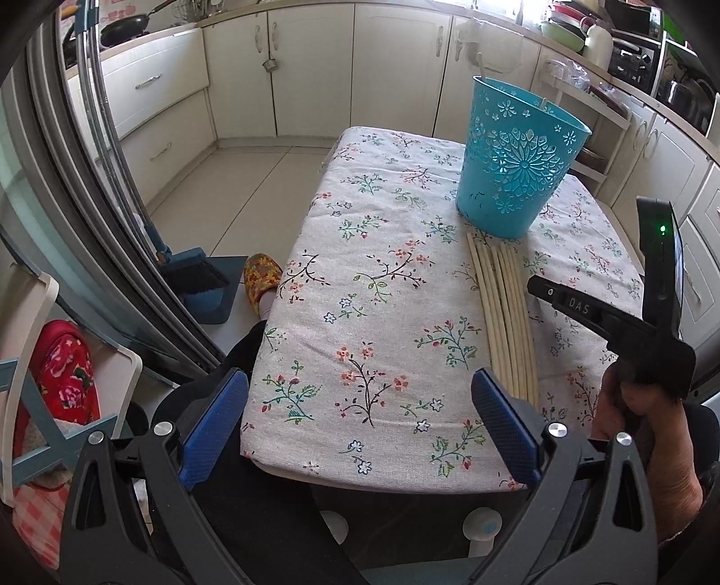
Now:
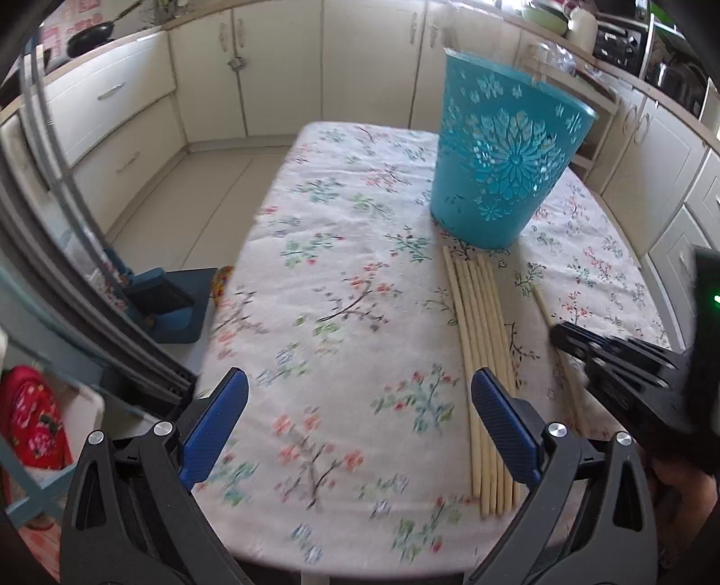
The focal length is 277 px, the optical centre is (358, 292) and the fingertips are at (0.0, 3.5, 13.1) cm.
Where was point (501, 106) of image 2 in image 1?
[515, 124]
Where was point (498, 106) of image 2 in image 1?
[512, 123]
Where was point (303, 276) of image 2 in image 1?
[357, 246]
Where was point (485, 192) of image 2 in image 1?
[501, 190]
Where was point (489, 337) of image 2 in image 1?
[505, 302]
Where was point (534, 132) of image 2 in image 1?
[539, 144]
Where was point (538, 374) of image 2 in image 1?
[543, 334]
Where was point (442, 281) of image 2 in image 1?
[466, 258]
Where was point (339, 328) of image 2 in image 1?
[388, 285]
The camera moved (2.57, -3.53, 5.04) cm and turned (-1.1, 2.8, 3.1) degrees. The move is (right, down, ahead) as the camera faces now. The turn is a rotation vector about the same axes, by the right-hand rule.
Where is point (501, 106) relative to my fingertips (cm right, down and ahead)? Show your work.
Match in image 1: (515, 124)
Lens distortion: too large to triangulate
Depth ≈ 13.0 cm
Right of the camera ≈ 9.2 cm
Down from the camera ≈ -11.9 cm
Offset = (right, down, depth) - fingertips = (9.2, -11.9, 13.0) - (0.0, 3.5, 13.1) = (9.2, -15.4, -0.1) cm
Between the fingers? no
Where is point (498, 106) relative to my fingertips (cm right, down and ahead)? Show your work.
Match in image 1: (512, 123)
Lens distortion: too large to triangulate
Depth ≈ 13.1 cm
Right of the camera ≈ 9.0 cm
Down from the camera ≈ -11.9 cm
Offset = (right, down, depth) - fingertips = (9.0, -11.9, 13.1) - (0.0, 3.5, 13.1) = (9.0, -15.4, 0.0) cm
Between the fingers? no
